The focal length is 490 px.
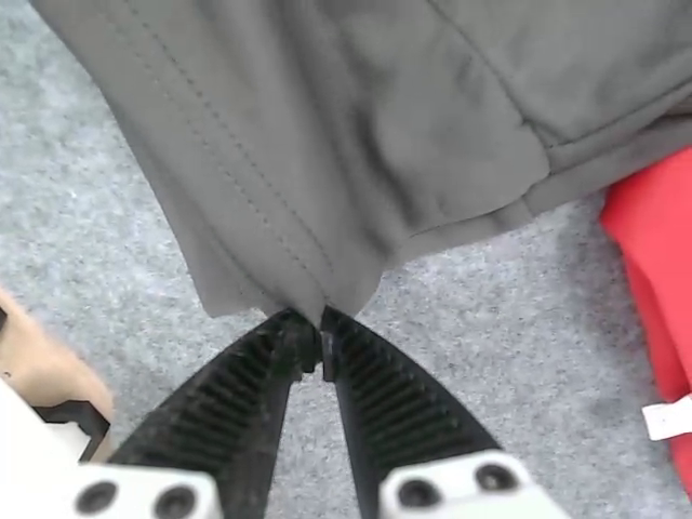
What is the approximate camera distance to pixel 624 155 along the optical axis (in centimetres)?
13.1

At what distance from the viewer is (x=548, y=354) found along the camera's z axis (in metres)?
0.170

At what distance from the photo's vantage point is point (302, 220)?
13.2 centimetres

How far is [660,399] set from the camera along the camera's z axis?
0.181 m

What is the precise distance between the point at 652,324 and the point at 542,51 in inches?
3.39

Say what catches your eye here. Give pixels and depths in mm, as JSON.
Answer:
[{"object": "red shirt", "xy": [660, 281], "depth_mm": 124}]

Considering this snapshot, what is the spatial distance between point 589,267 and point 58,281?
16.4 cm

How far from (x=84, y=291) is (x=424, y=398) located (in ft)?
0.366

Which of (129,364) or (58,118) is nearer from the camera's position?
(58,118)

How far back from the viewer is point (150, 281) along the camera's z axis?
15.1 centimetres

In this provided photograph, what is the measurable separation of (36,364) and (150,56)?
113mm

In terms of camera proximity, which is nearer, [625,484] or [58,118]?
[58,118]

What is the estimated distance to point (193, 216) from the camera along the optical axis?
0.140 m

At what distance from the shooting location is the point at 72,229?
143 mm

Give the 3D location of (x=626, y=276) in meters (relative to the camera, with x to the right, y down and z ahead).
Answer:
(0.091, 0.007, 0.157)

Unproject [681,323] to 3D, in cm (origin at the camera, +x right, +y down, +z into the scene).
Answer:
(9.1, 1.9, 13.1)

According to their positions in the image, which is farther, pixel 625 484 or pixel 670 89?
pixel 625 484

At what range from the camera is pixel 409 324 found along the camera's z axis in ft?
0.532
